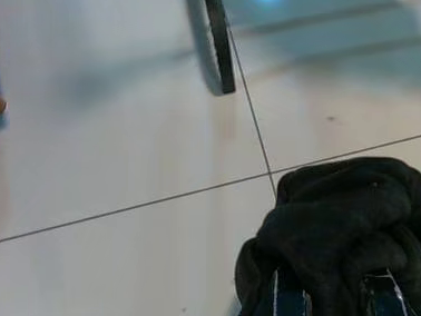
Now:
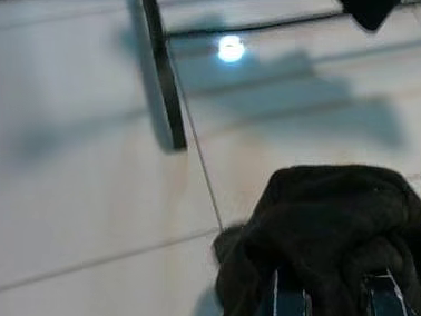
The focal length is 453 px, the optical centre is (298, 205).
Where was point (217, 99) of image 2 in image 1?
[265, 39]
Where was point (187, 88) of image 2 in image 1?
[237, 27]
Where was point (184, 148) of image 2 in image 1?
[232, 92]
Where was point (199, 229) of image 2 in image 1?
[248, 173]
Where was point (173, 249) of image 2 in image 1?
[222, 193]
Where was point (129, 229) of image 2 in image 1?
[180, 172]
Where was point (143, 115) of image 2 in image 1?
[190, 55]
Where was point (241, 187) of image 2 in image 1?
[289, 132]
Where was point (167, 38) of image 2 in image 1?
out of view
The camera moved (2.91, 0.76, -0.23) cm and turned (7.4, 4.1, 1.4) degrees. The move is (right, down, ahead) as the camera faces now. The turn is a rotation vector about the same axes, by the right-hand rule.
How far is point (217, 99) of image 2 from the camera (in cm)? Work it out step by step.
Same point in image 1: (265, 39)
Lens distortion: small
Without the rotation = (265, 39) rotated by (-7.4, -4.1, -1.4) degrees = (231, 103)
Shift in x = 231 - 217 = 14 px
Pixels from centre = 231 - 298 = -67 px
Depth = (focal length * move right - pixels from centre * move ahead) / shift = (453 * 2.91 - (-67) * (-0.23)) / 14 = (1318.23 - 15.41) / 14 = 1302.82 / 14 = 93.1 cm
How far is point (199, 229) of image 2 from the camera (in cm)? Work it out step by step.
Same point in image 1: (248, 173)
Lens distortion: small
Without the rotation = (248, 173) rotated by (-7.4, -4.1, -1.4) degrees = (215, 233)
Shift in x = 215 - 199 = 16 px
Pixels from centre = 215 - 298 = -83 px
Depth = (focal length * move right - pixels from centre * move ahead) / shift = (453 * 2.91 - (-83) * (-0.23)) / 16 = (1318.23 - 19.09) / 16 = 1299.14 / 16 = 81.2 cm
